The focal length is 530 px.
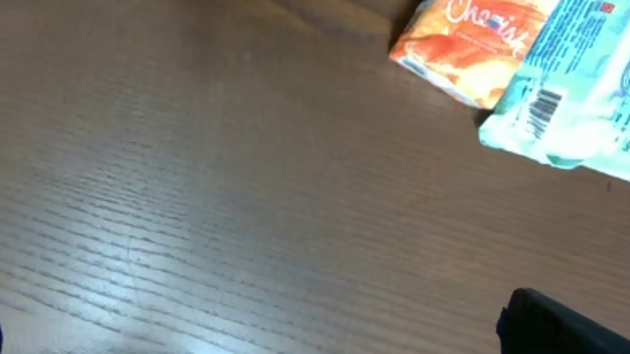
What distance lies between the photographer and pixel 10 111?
0.784 feet

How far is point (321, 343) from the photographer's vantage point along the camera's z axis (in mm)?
295

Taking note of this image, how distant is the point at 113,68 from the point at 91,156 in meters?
0.046

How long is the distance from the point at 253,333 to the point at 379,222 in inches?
3.54

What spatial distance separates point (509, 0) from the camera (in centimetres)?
24.9

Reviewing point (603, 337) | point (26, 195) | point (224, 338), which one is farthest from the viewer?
point (224, 338)

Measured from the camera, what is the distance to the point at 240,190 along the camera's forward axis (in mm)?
271

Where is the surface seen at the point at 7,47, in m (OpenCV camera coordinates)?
(-0.150, -0.063, 0.233)

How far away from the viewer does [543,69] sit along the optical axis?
264mm

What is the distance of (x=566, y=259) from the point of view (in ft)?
1.041

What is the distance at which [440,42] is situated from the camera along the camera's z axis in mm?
251

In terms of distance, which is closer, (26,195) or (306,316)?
(26,195)

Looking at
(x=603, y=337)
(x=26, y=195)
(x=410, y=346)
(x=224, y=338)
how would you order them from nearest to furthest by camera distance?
(x=603, y=337)
(x=26, y=195)
(x=224, y=338)
(x=410, y=346)

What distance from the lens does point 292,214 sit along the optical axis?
0.279 metres

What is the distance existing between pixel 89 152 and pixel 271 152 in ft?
0.303

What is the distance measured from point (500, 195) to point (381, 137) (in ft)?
0.247

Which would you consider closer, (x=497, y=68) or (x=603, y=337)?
(x=603, y=337)

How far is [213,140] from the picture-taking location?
0.863ft

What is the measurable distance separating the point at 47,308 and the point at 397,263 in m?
0.186

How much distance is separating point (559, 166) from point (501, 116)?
0.039m

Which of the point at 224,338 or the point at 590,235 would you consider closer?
the point at 224,338

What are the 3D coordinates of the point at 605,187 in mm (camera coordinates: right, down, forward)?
(159, 5, 315)

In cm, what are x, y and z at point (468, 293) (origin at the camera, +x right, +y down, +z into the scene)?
(8.3, 6.4, 30.8)
